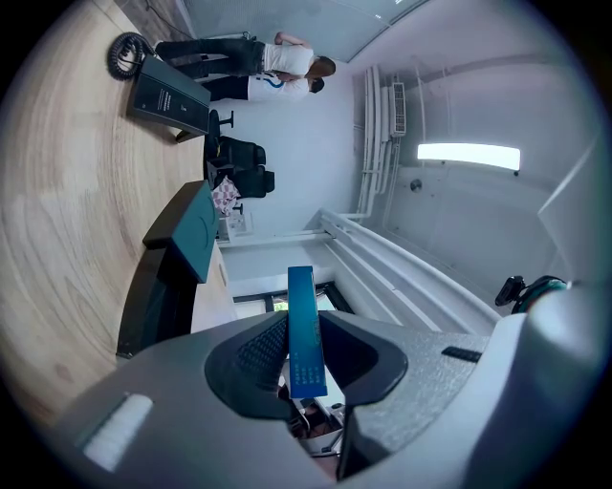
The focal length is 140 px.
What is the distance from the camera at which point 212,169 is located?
162.0 centimetres

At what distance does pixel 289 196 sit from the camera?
8.125 ft

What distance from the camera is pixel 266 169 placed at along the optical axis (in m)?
2.17

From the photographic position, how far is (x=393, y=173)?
220.9 cm

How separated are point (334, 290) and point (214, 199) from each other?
1.93 meters

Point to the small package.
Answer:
(303, 329)

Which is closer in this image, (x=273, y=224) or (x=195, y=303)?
(x=195, y=303)

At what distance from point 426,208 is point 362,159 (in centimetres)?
155.4

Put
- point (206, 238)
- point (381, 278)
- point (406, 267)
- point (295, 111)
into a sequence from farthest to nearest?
point (295, 111) > point (381, 278) > point (406, 267) > point (206, 238)

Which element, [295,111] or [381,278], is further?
[295,111]

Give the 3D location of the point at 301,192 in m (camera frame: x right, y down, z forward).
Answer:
(-0.065, -0.890, 2.510)

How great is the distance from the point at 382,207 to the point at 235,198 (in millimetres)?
2622

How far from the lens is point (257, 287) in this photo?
66.12 inches

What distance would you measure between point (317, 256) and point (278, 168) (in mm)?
1575

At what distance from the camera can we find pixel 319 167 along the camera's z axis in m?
2.42

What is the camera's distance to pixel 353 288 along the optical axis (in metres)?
1.52

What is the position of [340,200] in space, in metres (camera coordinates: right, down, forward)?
(0.717, -0.846, 2.802)

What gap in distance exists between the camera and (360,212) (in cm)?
263.6
